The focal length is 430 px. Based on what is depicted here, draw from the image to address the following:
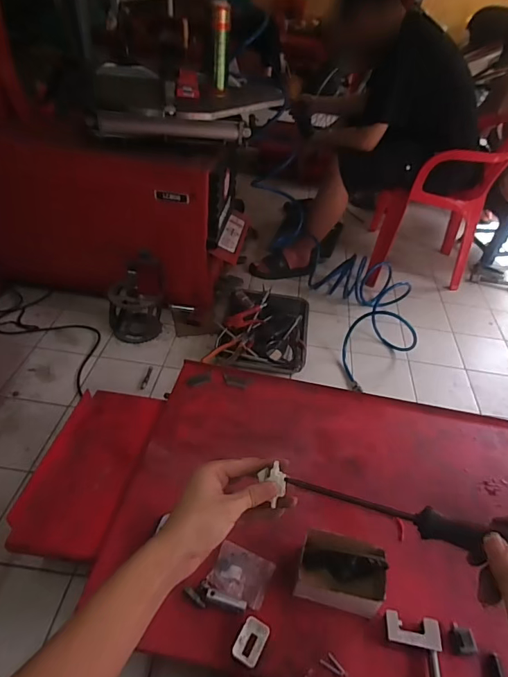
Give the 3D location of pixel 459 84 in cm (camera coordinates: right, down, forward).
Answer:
(66.0, -81.3, 131.7)

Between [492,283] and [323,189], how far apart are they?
0.882 metres

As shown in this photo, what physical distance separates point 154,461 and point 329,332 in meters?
0.790

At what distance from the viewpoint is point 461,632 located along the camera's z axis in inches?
26.28

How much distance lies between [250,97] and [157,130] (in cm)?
26.3

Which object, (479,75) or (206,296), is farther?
(479,75)

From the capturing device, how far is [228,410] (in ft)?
3.243

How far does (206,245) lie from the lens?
1.330 metres

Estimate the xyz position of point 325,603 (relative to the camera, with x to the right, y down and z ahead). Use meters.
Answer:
(0.116, 0.426, 0.688)

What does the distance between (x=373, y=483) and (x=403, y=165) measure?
3.498ft

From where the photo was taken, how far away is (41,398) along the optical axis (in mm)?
1189

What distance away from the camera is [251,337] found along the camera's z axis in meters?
1.358

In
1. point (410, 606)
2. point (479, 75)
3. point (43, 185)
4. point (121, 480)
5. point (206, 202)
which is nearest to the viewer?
point (410, 606)

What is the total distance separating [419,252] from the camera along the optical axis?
2027mm

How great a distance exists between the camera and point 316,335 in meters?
1.431

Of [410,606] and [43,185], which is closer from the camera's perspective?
[410,606]

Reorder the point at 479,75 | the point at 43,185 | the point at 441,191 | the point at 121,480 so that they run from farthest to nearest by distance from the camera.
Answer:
the point at 479,75
the point at 441,191
the point at 43,185
the point at 121,480

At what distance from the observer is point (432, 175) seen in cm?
152.0

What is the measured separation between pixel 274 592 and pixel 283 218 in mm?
1744

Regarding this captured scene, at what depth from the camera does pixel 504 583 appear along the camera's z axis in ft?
1.093

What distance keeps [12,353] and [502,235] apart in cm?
203.6

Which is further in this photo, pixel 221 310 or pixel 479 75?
pixel 479 75

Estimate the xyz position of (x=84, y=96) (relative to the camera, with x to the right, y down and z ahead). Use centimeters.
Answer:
(-42.9, -61.7, 109.7)
